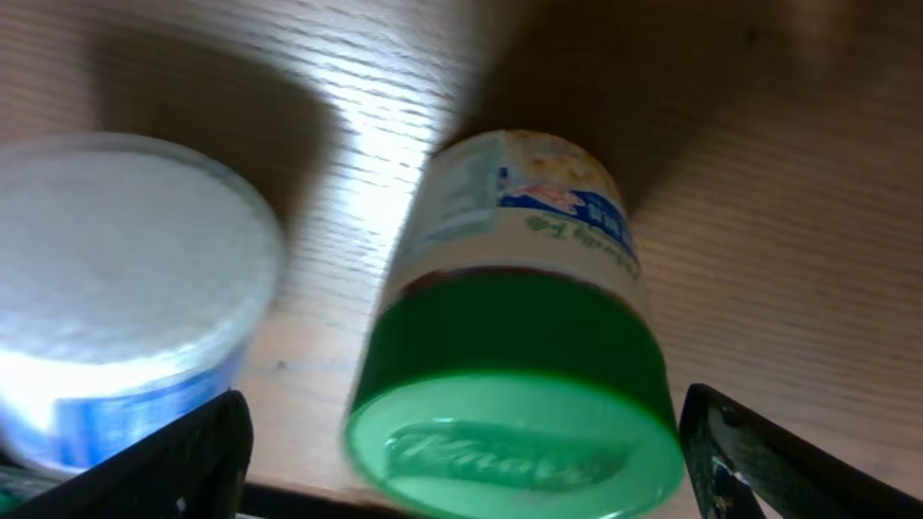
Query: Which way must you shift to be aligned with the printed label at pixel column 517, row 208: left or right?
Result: right
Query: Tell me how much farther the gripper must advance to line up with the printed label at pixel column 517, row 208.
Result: about 1.0 inches
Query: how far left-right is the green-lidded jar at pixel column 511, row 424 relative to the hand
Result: right by 0.4 inches
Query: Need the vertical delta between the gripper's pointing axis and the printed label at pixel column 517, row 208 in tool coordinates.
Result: up by 1.5 inches
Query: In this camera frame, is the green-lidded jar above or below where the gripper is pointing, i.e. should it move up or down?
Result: up
